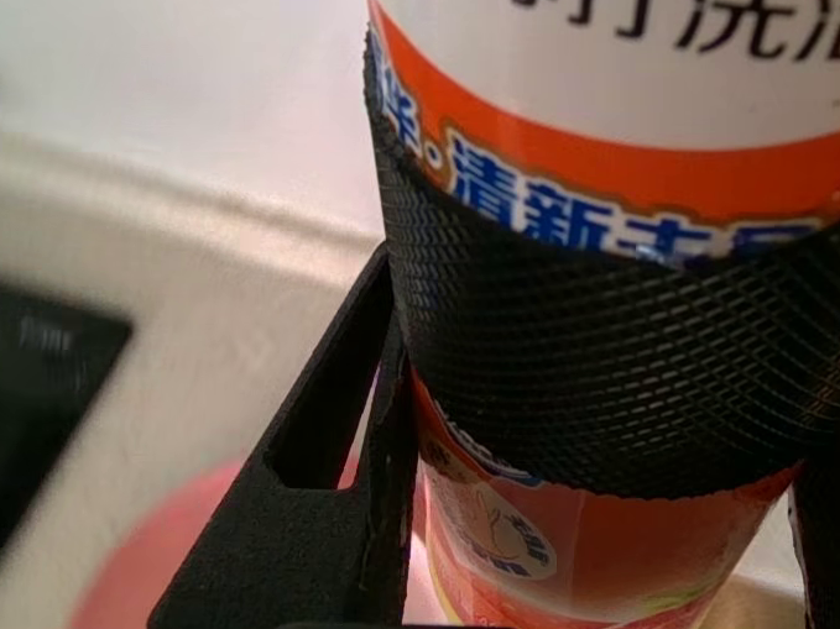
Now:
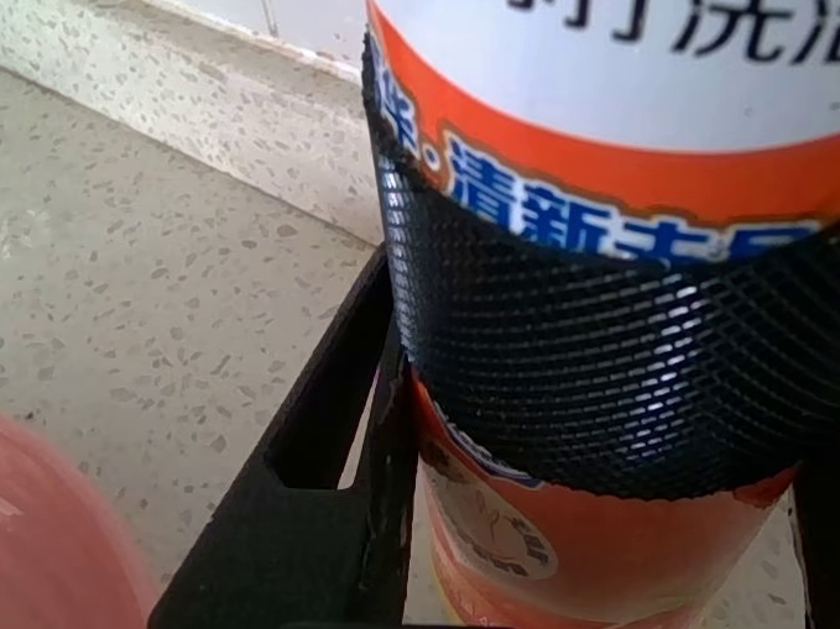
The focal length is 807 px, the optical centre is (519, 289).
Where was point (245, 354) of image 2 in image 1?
hidden
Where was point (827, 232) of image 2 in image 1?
on the gripper
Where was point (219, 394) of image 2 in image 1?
hidden
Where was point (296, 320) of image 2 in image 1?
hidden
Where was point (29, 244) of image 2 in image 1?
[252, 362]
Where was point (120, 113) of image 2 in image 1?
[258, 269]
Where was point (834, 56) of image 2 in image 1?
on the gripper
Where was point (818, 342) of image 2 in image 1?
on the gripper
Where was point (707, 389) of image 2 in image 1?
on the gripper
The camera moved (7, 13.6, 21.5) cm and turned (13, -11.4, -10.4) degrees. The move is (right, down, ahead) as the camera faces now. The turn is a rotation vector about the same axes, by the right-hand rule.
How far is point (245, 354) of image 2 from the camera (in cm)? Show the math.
Match in image 1: hidden, so can't triangulate
Estimated depth ~ 20.9 cm
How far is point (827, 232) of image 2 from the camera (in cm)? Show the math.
Match in image 1: it moves with the camera, so can't triangulate
Estimated depth ~ 6.2 cm
